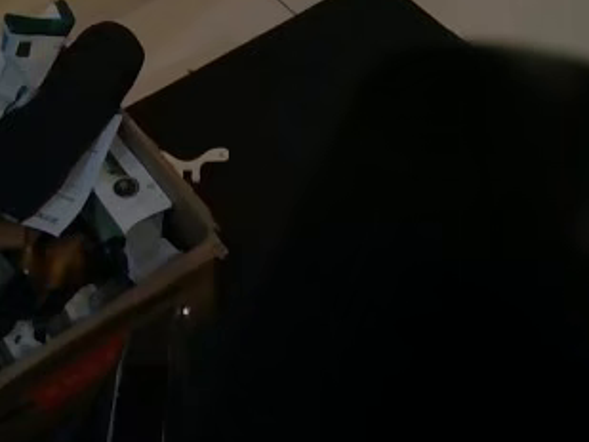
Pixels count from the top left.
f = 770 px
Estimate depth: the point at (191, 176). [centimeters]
87.0

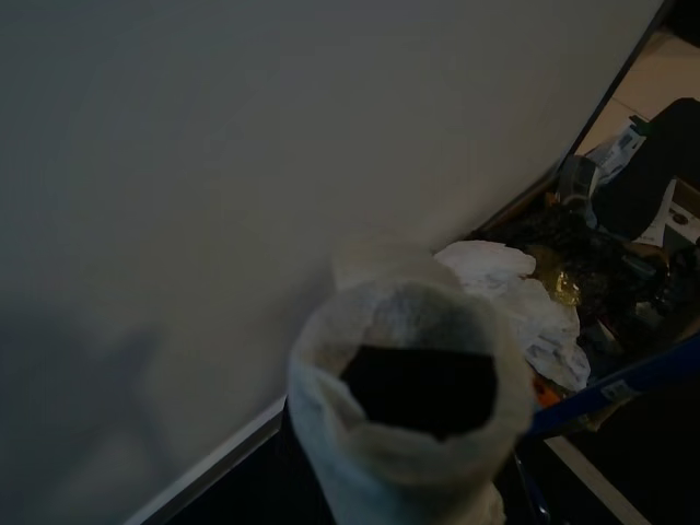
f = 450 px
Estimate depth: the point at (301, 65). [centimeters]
21.6

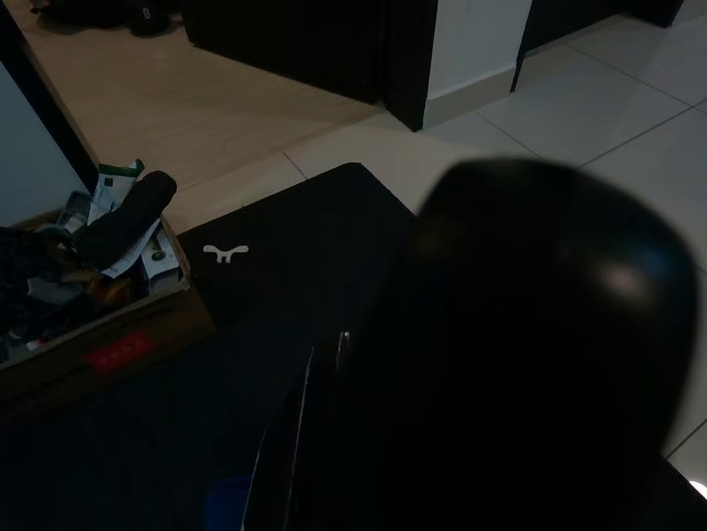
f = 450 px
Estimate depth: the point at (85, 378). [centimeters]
71.1

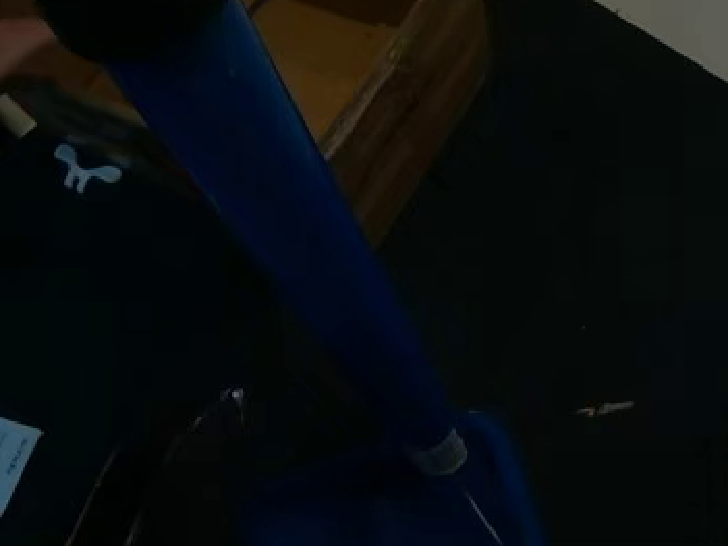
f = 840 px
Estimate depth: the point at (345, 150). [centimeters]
65.1

